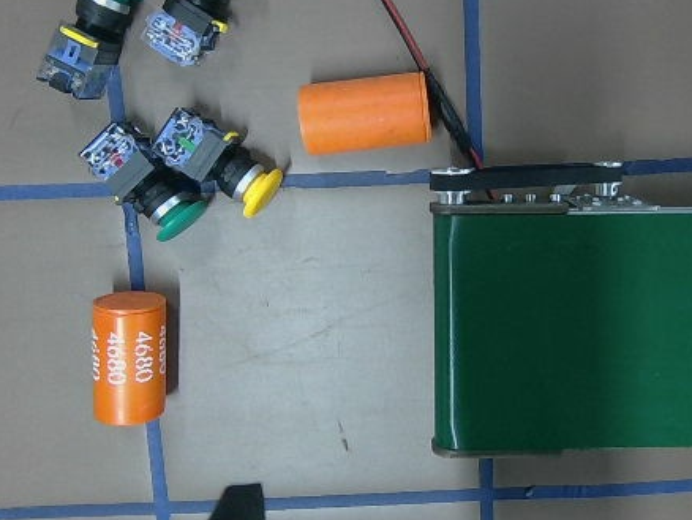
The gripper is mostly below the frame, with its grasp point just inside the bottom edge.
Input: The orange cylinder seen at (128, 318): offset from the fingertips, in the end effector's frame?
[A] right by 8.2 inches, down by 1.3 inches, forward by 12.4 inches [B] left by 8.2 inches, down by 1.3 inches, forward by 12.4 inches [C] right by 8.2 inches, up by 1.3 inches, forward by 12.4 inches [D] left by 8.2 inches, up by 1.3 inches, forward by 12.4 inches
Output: B
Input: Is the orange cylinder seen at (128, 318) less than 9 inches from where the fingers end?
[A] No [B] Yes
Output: A
